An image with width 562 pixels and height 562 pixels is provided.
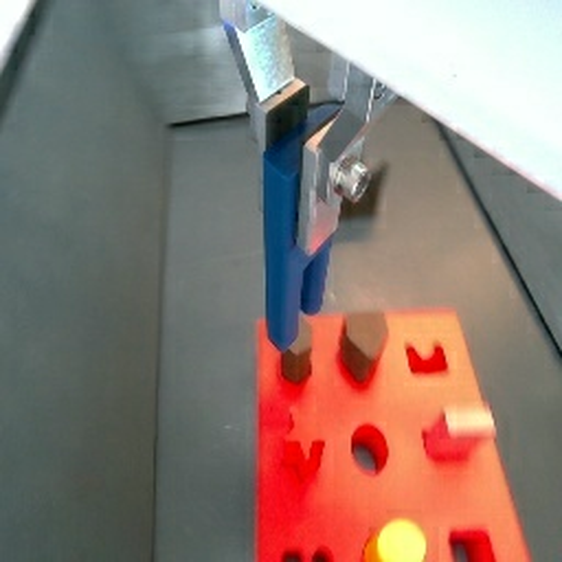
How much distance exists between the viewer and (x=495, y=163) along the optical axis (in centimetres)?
53.9

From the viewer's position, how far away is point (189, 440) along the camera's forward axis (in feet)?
1.26

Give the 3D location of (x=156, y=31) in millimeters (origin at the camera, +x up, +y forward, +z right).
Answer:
(339, 611, -210)

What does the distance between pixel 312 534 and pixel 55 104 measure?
486 mm

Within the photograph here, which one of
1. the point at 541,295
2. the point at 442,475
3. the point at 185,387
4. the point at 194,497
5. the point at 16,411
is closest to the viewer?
the point at 16,411

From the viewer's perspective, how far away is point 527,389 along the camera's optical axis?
405 millimetres

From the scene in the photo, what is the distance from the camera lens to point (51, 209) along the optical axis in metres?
0.38

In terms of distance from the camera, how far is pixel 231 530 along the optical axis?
13.52 inches

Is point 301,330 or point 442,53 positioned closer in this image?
point 442,53

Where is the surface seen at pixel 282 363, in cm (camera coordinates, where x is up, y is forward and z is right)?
(-6.0, 34.8, 0.8)

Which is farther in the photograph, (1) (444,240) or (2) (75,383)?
(1) (444,240)

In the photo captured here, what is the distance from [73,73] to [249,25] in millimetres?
496

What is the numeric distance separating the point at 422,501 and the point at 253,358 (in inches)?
8.45

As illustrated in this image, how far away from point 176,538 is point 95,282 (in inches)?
8.94

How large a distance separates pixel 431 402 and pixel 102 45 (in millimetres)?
627

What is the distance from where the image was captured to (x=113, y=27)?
1.980 ft

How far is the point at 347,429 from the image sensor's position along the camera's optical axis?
0.34m

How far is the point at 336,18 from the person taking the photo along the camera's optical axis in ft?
0.26

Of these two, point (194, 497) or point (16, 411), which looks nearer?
point (16, 411)

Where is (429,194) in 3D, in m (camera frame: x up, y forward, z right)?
(0.109, 0.555, 0.251)

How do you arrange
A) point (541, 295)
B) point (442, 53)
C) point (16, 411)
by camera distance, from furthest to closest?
point (541, 295)
point (16, 411)
point (442, 53)

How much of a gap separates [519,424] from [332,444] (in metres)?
0.23

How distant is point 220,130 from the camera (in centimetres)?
63.4
